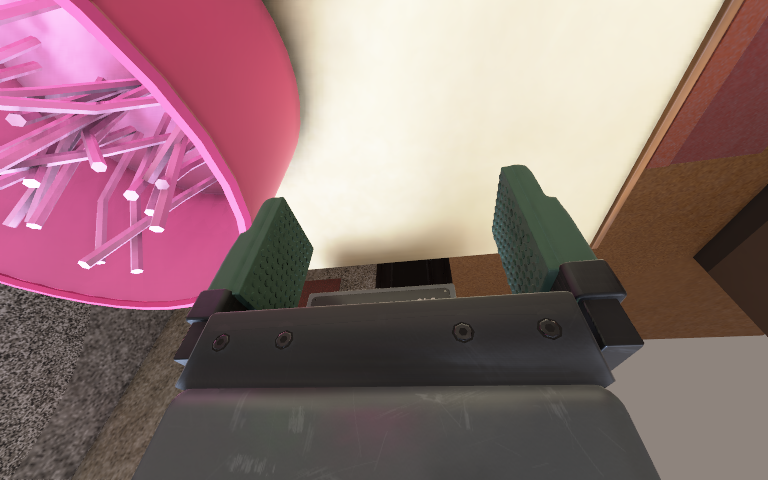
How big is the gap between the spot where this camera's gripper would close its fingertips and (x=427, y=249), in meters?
0.47

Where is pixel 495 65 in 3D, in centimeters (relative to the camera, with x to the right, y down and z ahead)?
(13.6, -21.2, 32.8)

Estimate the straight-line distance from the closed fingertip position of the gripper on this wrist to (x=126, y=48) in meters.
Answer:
0.16

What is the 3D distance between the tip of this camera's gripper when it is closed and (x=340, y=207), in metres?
0.39

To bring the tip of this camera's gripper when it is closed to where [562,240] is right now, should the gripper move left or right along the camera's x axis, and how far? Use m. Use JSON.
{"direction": "right", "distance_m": 0.048}

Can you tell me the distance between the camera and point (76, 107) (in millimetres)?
239

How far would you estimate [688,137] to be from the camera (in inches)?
44.05

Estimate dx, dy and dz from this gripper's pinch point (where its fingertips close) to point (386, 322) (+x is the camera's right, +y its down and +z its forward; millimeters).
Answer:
(-3, 32, -66)

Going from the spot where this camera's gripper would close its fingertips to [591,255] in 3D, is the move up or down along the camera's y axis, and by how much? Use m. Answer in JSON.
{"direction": "down", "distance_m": 0.017}

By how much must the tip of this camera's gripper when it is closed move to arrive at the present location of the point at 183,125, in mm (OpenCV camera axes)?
(-123, -55, 30)

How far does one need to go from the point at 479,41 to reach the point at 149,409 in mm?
1824

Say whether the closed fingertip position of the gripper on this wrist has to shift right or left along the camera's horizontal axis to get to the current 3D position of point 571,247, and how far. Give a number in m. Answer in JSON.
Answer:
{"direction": "right", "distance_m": 0.049}

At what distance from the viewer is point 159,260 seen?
381 mm

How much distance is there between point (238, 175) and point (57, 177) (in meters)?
0.23

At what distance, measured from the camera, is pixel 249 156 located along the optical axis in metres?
0.23

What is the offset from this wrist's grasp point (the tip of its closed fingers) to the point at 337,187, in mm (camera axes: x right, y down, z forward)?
(-85, -79, 342)

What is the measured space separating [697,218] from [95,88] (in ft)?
7.53

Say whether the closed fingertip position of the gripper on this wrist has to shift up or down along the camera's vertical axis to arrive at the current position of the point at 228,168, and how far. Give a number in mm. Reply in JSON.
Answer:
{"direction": "up", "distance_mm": 37}

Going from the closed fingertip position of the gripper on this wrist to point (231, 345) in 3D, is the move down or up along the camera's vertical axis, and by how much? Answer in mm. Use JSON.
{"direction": "down", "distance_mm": 39}

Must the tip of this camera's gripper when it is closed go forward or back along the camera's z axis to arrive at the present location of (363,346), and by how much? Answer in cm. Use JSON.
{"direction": "back", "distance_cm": 6.9}
